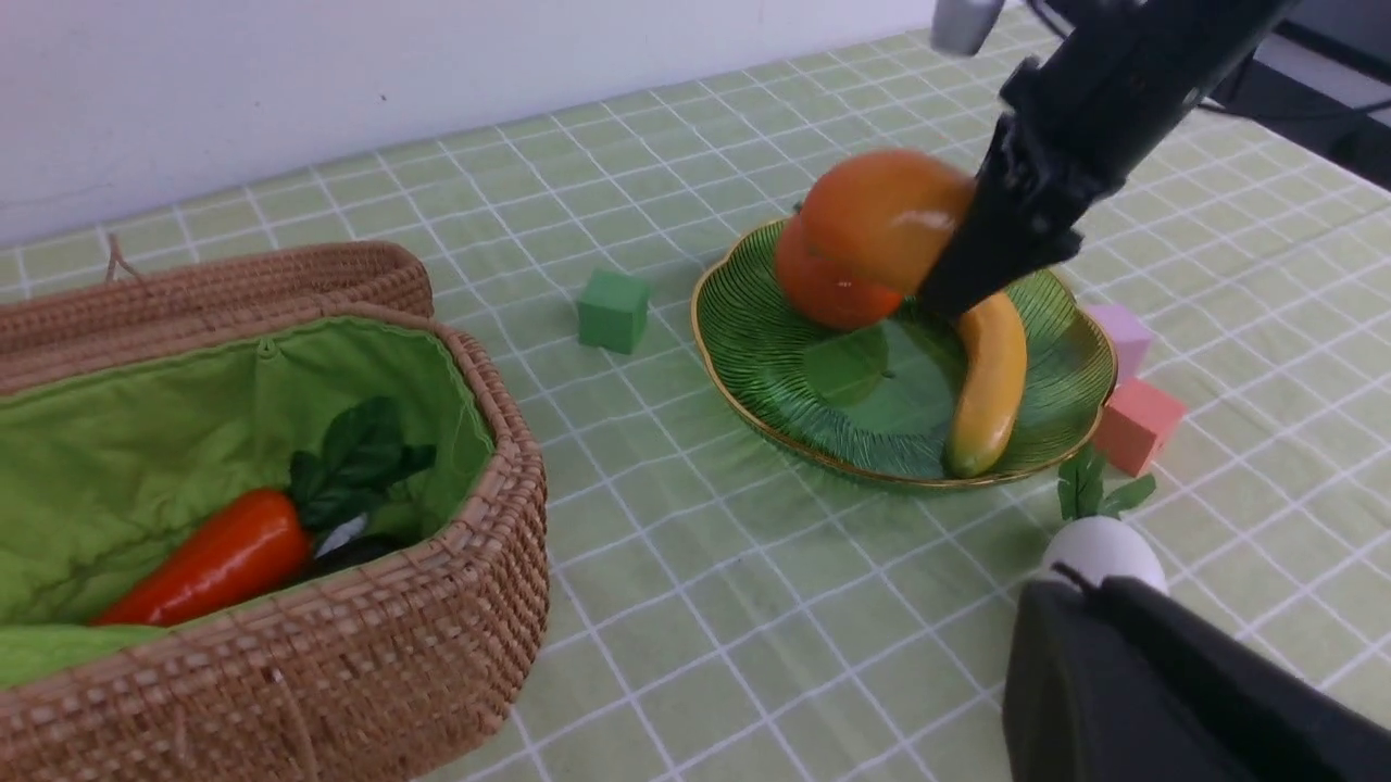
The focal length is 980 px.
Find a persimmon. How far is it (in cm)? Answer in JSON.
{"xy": [832, 297], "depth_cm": 57.5}
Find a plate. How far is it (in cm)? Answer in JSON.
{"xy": [848, 394], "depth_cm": 57.9}
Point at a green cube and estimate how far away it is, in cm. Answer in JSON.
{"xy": [615, 294], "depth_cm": 61.6}
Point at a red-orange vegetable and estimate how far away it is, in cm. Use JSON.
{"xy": [243, 555], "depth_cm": 42.5}
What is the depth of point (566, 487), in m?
0.541
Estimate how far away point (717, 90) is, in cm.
91.6
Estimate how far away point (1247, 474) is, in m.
0.595
